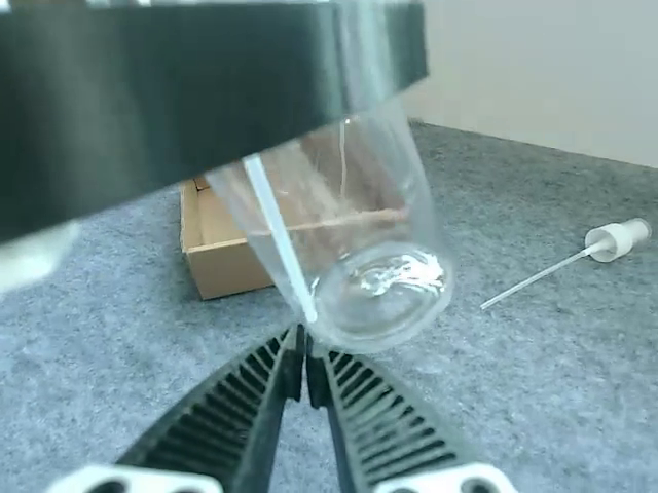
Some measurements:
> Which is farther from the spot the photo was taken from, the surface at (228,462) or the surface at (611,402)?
The surface at (611,402).
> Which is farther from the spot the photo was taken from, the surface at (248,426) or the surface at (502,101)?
The surface at (502,101).
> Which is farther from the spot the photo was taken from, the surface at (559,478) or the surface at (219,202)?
The surface at (219,202).
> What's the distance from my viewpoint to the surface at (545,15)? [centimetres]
38.1 centimeters.
